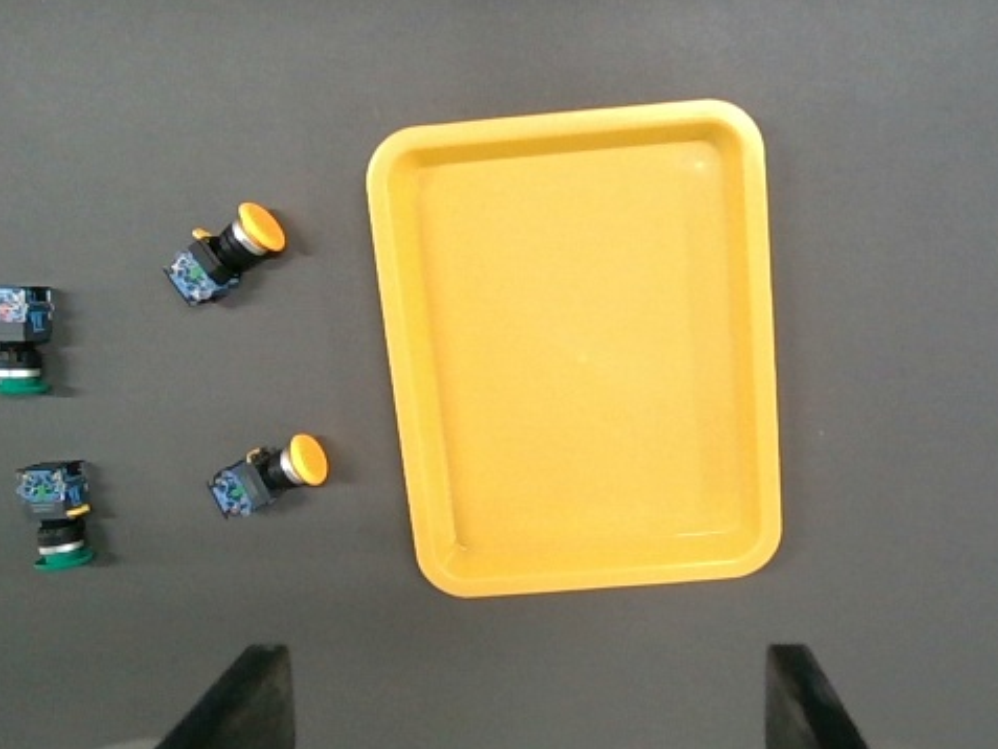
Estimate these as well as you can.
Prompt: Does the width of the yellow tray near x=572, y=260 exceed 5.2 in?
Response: yep

